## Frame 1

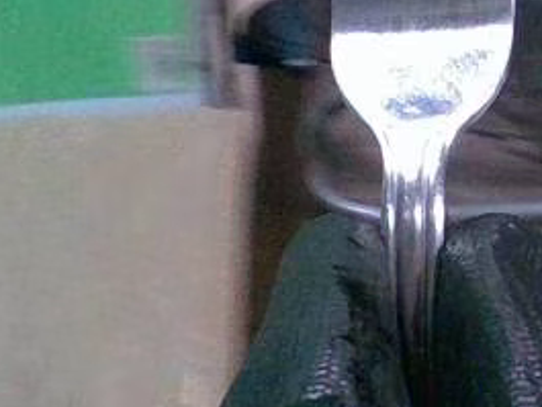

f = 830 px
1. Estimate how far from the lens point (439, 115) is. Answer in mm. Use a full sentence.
The camera is separated from point (439, 115) by 104 millimetres.
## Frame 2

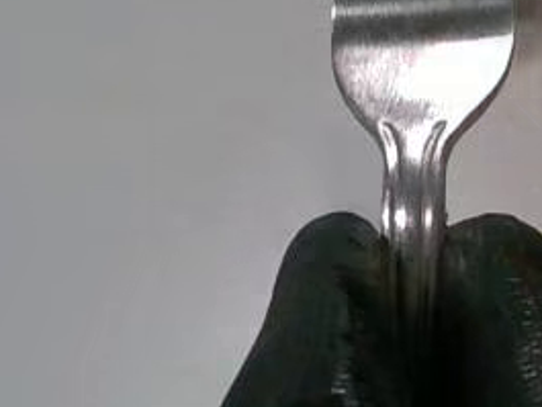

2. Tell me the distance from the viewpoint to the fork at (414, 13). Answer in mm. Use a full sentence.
The distance from the camera to the fork at (414, 13) is 112 millimetres.
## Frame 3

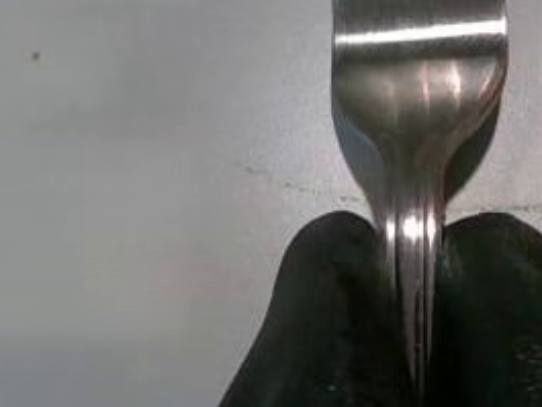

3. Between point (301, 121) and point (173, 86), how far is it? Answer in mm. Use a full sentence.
The direct distance between point (173, 86) and point (301, 121) works out to 20 millimetres.
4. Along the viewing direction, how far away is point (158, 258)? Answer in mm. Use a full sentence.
The camera sees point (158, 258) at a depth of 109 millimetres.
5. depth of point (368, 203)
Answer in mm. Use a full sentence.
Looking through the camera, point (368, 203) is about 107 millimetres away.
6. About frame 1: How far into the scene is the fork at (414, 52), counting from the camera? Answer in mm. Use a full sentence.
From where the picture was taken, the fork at (414, 52) is about 107 millimetres away.
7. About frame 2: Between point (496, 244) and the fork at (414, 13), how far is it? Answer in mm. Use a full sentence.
In the real scene, the fork at (414, 13) and point (496, 244) are separated by 41 millimetres, point to point.
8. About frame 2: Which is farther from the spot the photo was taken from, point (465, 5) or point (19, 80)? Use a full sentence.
Between point (19, 80) and point (465, 5), the one that lies farther from the camera is point (19, 80).
